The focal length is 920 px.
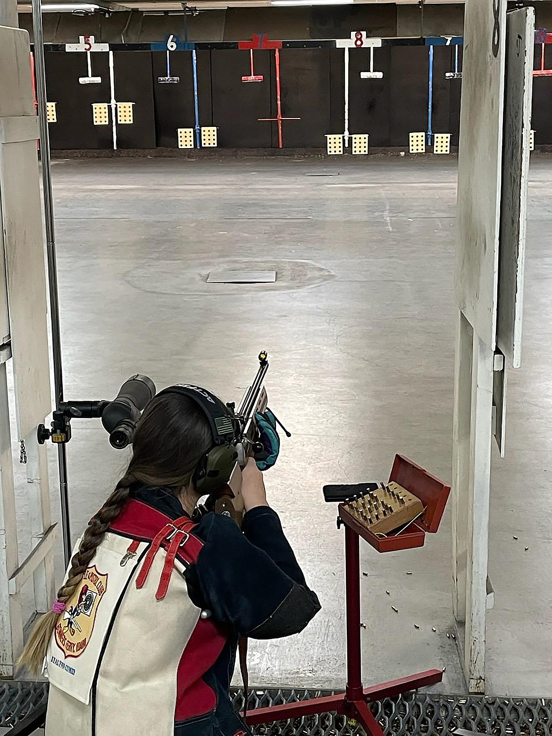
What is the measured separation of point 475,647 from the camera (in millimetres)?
2445

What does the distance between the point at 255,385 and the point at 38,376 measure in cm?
87

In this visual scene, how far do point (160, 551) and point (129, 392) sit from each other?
24.8 inches

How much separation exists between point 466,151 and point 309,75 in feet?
53.6

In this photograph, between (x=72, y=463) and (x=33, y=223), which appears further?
(x=72, y=463)

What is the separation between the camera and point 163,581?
1531mm

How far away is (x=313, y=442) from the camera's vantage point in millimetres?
4320

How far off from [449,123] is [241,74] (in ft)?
13.7

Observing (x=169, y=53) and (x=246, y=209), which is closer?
(x=246, y=209)

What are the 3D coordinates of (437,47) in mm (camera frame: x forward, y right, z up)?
(17688, 3092, 6125)

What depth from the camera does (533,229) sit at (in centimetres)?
955

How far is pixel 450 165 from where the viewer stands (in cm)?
1591

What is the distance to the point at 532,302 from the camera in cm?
685

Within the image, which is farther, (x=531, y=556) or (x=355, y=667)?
(x=531, y=556)

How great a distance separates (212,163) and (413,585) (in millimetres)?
14838

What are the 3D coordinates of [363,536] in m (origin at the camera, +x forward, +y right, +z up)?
(2.13, 0.20, -0.39)

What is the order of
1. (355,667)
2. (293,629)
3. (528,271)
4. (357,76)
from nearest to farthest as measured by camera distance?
(293,629) → (355,667) → (528,271) → (357,76)

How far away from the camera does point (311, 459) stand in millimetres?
4125

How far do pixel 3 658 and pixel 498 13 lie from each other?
82.3 inches

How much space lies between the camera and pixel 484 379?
2289 mm

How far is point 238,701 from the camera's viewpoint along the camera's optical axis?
8.11 feet

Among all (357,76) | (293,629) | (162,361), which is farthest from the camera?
(357,76)

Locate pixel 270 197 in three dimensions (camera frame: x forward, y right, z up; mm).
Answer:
(12312, -79, 2272)
